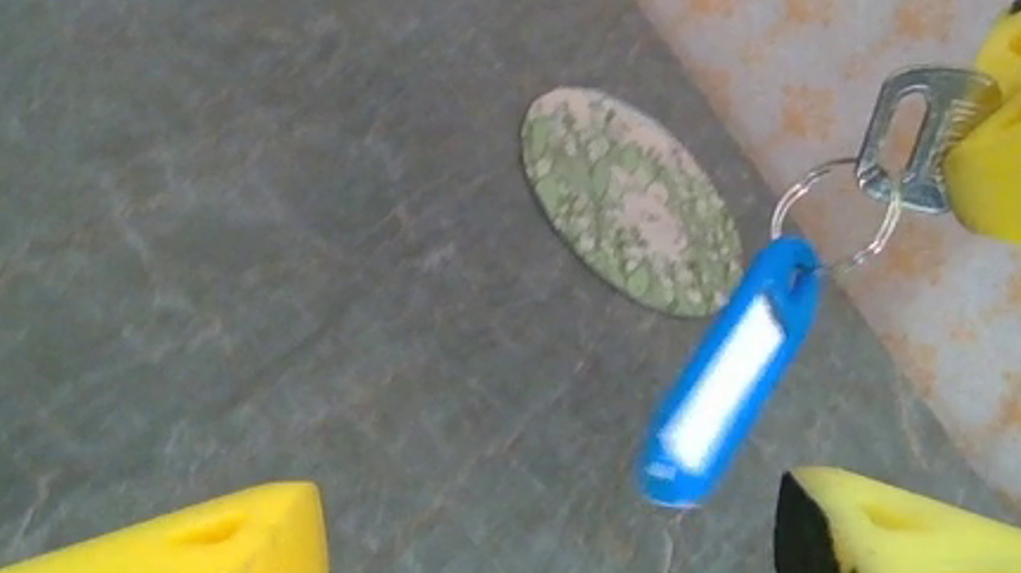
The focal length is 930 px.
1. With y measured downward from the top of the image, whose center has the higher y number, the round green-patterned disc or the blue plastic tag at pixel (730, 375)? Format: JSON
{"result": "the blue plastic tag"}
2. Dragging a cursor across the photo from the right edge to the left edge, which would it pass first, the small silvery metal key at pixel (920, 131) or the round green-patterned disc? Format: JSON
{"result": "the small silvery metal key"}
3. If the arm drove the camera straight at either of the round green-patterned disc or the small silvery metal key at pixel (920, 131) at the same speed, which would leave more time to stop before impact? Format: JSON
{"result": "the round green-patterned disc"}
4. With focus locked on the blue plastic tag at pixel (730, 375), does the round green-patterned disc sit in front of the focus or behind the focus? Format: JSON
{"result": "behind the focus"}
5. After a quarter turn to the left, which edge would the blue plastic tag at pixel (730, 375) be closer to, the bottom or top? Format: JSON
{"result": "top"}
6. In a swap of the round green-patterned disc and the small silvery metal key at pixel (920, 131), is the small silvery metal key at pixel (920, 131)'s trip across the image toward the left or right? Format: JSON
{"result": "left"}
